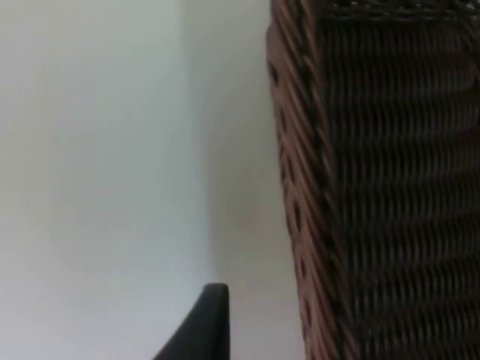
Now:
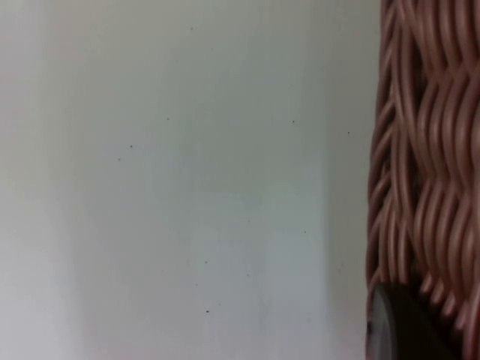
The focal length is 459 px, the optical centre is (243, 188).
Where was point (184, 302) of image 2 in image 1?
out of view
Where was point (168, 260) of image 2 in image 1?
out of view
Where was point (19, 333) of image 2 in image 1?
out of view
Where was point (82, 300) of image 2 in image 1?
out of view
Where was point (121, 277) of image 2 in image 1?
out of view
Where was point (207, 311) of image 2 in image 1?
out of view
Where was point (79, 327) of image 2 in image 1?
out of view
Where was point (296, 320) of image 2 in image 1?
out of view
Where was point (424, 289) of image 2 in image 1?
moved
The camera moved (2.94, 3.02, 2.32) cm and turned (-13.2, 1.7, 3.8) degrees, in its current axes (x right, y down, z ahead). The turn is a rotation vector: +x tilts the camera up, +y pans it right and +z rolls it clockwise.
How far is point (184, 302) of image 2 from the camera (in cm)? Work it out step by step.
In image 1: out of view, so can't triangulate
Depth by eye ~ 23.3 cm
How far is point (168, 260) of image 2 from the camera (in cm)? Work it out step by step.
In image 1: out of view, so can't triangulate
Depth by eye ~ 22.8 cm
